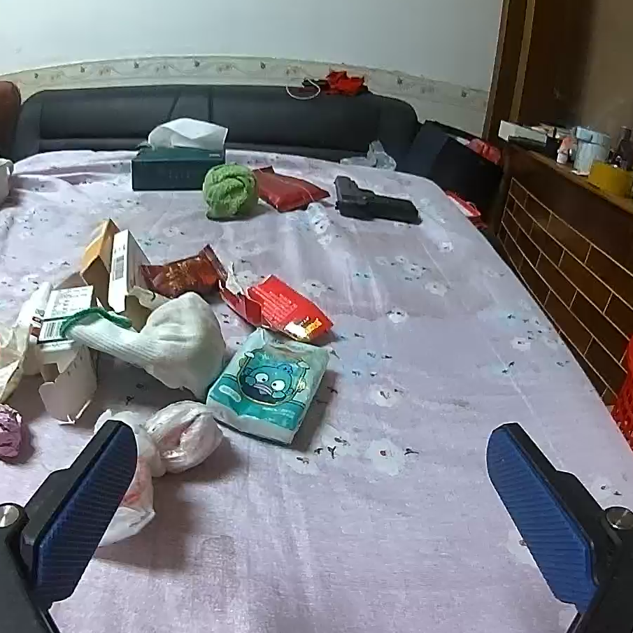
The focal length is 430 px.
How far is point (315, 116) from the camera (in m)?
1.55
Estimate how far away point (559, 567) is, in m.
0.06
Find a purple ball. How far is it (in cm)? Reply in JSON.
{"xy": [3, 429], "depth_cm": 18.1}
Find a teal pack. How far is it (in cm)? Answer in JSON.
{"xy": [263, 394], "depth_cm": 24.5}
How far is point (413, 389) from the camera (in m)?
0.29
